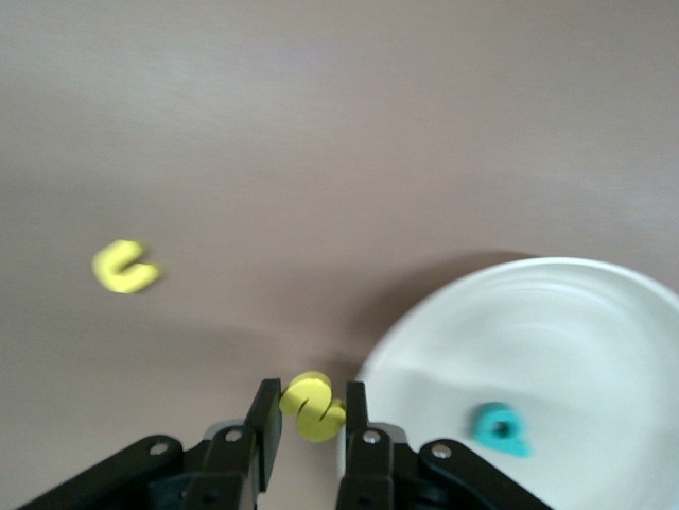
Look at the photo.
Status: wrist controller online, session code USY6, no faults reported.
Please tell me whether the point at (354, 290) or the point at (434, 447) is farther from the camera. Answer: The point at (354, 290).
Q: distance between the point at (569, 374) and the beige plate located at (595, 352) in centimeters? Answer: 1.8 centimeters.
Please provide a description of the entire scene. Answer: The photograph shows a plain, greyish-beige surface with a white plate at the lower right, on which a teal letter-shaped piece rests. A black gripper at the bottom edge has a yellow S-shaped piece between its jaws. Another yellow piece, curved like a letter C or U, lies on the surface to the left.
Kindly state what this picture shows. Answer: The picture shows a black two-jawed gripper with a yellow letter-shaped piece beside a white plate, with other colourful letter-shaped pieces nearby.
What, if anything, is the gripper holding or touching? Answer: The gripper is holding a yellow S-shaped piece between its jaws.
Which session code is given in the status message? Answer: The session code is USY6.
